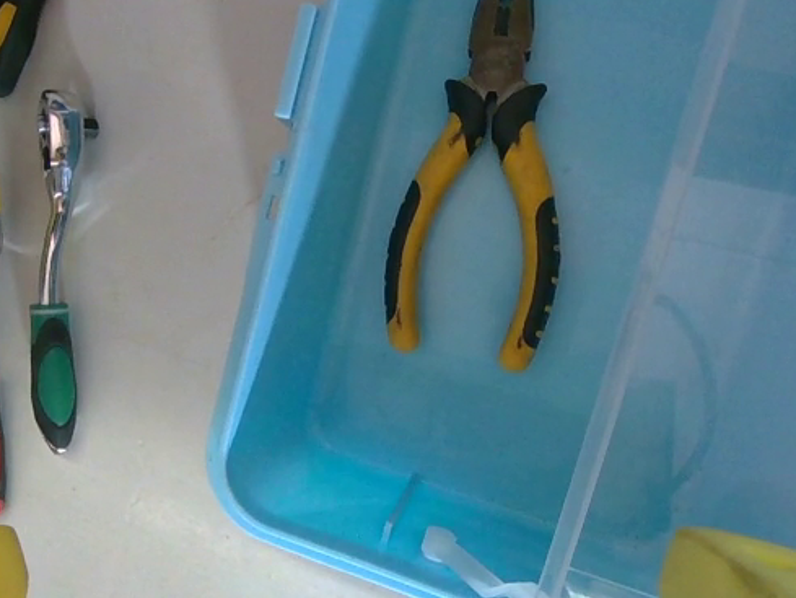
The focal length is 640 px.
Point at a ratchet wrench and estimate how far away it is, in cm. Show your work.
Position in the image: (64, 127)
Edge pixels: (57, 452), (69, 93)
Size in pixels = √((69 − 57)² + (452 − 93)²) = 359 px
Real size ≈ 15.1 cm
Distance = focal length × real size / size in pixels = 640 × 15.1 / 359 = 26.9 cm
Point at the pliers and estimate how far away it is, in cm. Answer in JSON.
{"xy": [497, 90], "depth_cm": 21.8}
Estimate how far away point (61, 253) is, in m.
0.28
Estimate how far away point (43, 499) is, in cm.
29.3
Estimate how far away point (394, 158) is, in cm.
23.7
